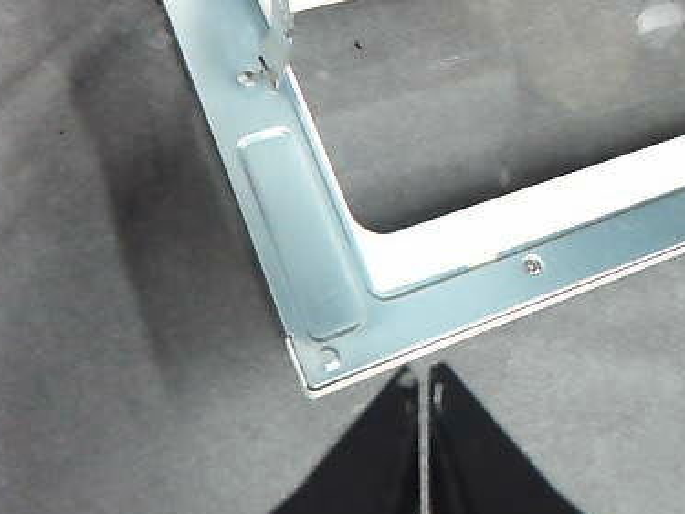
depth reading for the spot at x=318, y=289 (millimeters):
259
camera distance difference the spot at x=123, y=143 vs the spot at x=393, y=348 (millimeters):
51
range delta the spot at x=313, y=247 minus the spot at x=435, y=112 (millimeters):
-68
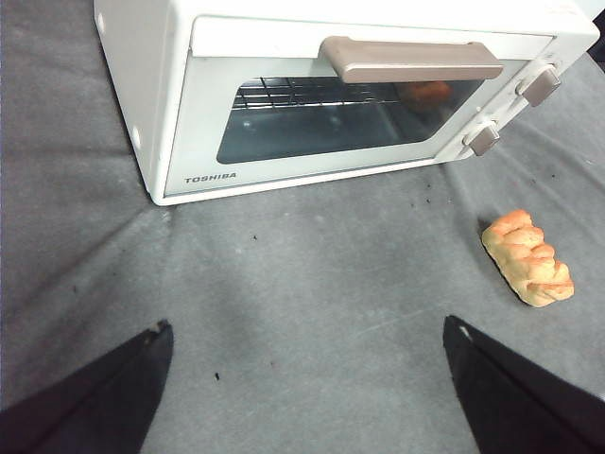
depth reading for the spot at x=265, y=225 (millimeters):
390
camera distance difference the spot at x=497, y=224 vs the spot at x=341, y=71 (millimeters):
234
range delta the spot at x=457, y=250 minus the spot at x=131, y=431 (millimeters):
367
